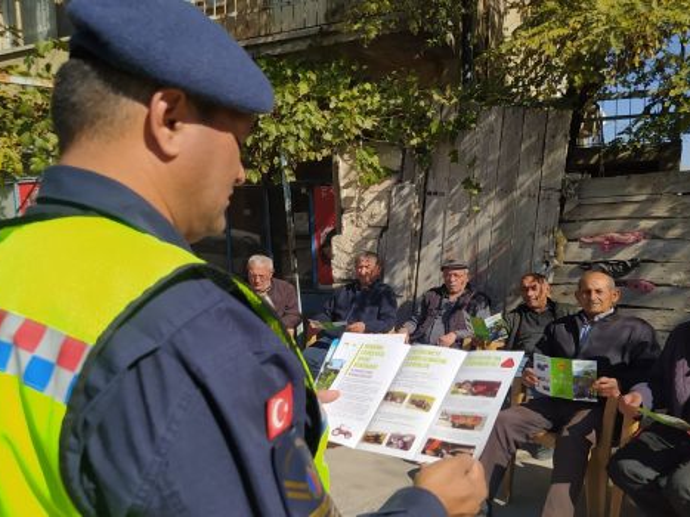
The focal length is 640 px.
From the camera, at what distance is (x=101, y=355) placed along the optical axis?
0.60 meters

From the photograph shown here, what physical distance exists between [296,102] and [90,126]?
4775 millimetres

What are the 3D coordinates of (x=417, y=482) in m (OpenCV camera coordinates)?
(0.10, 0.32, 0.91)

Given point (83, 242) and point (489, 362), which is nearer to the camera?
point (83, 242)

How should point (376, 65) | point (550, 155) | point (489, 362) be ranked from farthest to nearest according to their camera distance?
point (376, 65) → point (550, 155) → point (489, 362)

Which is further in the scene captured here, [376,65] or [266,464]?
[376,65]

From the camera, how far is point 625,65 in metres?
4.80

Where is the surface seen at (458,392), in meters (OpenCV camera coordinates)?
(0.41, 0.49, 2.34)

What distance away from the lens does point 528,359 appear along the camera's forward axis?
13.8ft

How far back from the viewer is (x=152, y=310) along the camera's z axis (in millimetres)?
618

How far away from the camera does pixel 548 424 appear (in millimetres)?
3745

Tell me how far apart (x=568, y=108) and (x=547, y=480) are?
113 inches

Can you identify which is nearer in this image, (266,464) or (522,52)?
(266,464)

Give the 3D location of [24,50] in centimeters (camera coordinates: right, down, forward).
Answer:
(-467, -302, 926)

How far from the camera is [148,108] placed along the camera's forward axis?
0.74 meters

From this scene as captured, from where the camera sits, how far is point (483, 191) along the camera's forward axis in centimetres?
523

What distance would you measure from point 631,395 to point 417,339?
1.98 meters

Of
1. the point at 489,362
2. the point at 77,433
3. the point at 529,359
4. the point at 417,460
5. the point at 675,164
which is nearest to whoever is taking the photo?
the point at 77,433

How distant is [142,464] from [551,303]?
428cm

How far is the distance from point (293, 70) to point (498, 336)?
2985mm

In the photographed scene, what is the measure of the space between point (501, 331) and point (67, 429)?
4240mm

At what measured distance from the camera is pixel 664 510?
313 cm

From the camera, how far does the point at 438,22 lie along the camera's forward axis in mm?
6061
